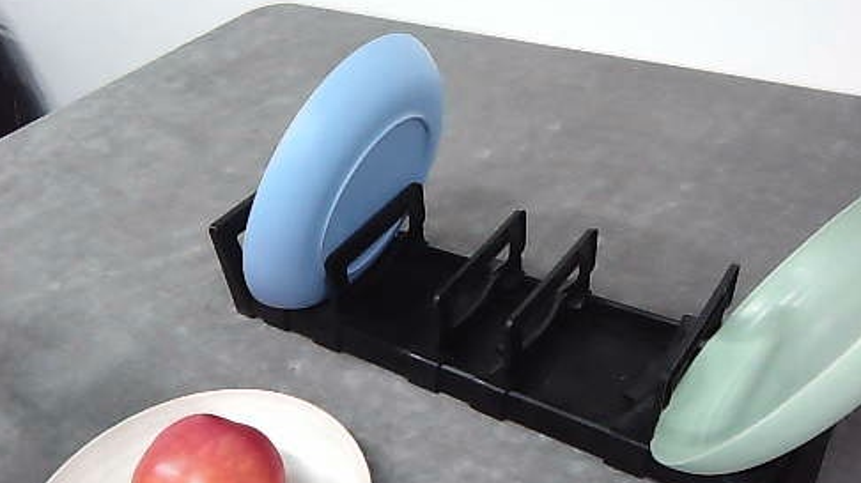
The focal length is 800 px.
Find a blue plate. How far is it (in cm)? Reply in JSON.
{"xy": [360, 138], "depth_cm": 46.7}
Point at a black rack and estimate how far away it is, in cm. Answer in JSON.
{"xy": [562, 360], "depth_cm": 51.7}
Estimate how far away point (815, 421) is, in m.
0.320
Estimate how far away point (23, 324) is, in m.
0.633
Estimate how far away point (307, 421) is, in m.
0.492
